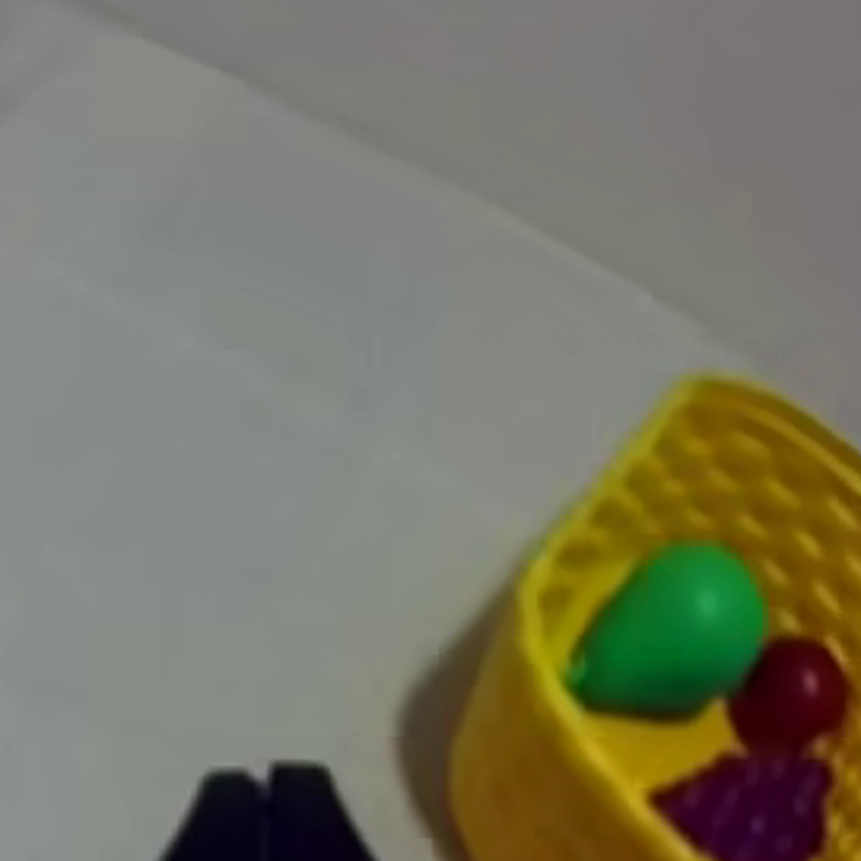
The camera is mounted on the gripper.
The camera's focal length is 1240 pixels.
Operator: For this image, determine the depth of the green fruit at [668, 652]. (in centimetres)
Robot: 45.7 centimetres
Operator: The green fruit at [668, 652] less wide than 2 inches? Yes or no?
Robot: No
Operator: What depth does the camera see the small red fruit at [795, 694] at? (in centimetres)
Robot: 47.0 centimetres
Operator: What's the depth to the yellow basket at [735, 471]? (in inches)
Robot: 19.1 inches
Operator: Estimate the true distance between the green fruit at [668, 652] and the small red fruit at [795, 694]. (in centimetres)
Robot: 6.4 centimetres
